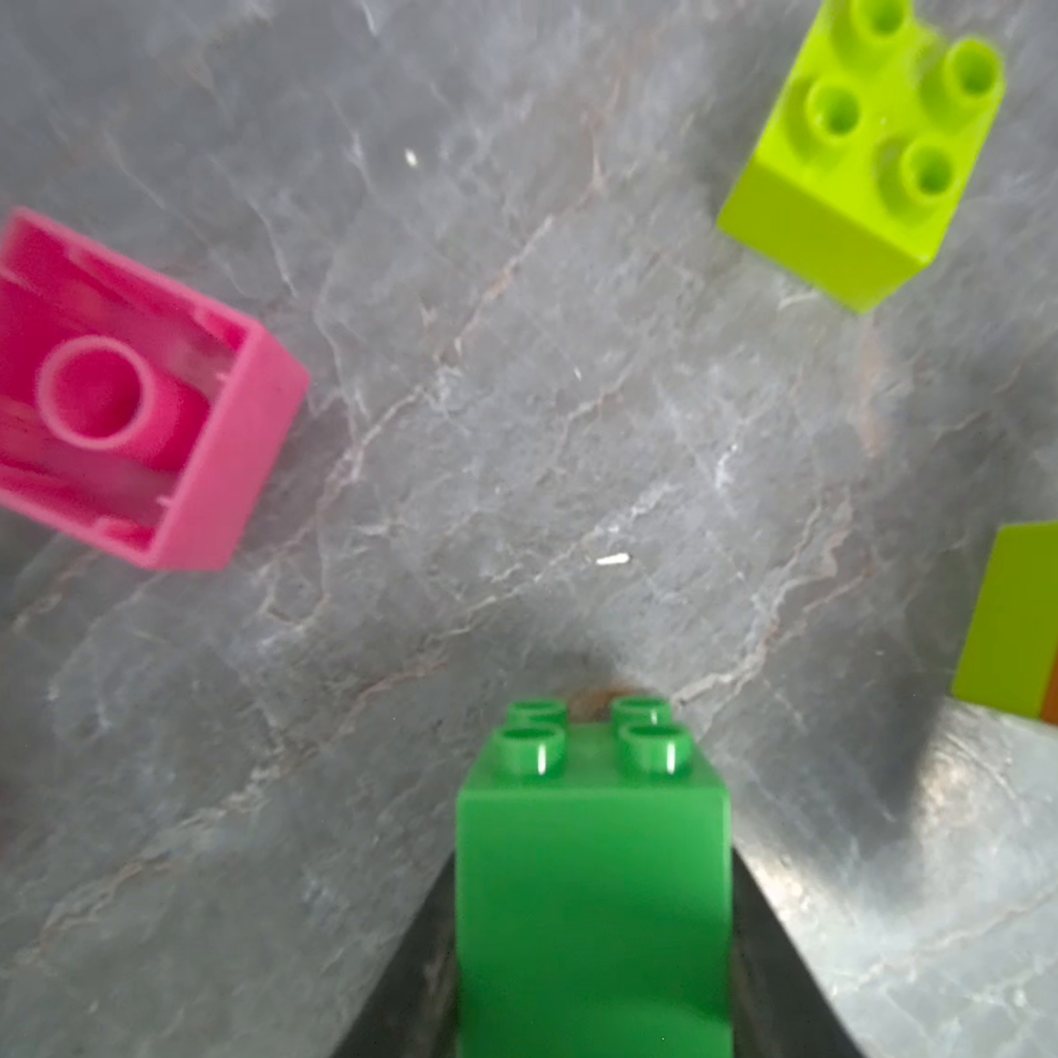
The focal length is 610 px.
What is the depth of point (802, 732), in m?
0.109
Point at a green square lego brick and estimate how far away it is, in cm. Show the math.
Pixel: (1018, 618)
Edge pixels: (994, 707), (1047, 522)
Size in the image = sqrt((1047 - 994)**2 + (707 - 522)**2) = 192 px
Real size ~ 3.1 cm
Distance = focal length * real size / size in the image = 610 * 3.1 / 192 = 9.8 cm
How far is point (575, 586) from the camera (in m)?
0.105
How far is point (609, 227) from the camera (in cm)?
10.7
